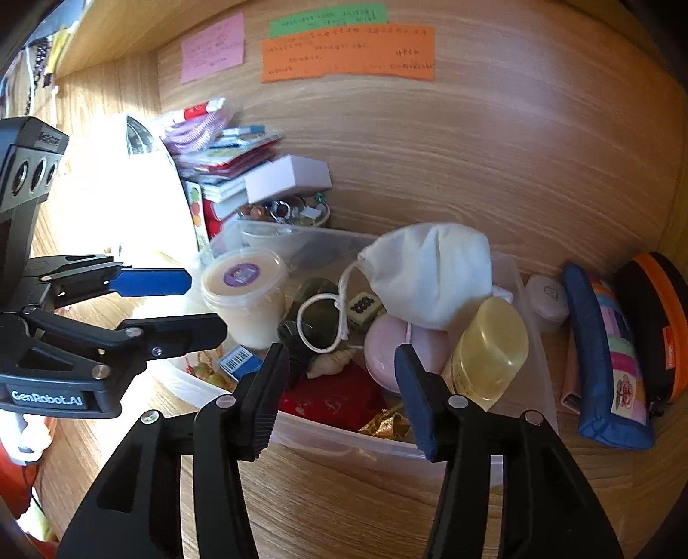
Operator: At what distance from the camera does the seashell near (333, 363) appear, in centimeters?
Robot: About 17.1 cm.
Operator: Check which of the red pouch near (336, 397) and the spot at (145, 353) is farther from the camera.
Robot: The red pouch near (336, 397).
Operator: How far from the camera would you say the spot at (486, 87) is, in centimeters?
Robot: About 15.7 cm.
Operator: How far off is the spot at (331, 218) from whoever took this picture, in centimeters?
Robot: About 31.1 cm.
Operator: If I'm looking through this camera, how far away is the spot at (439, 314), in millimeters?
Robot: About 123 mm.
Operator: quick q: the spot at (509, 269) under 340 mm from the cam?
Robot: Yes.
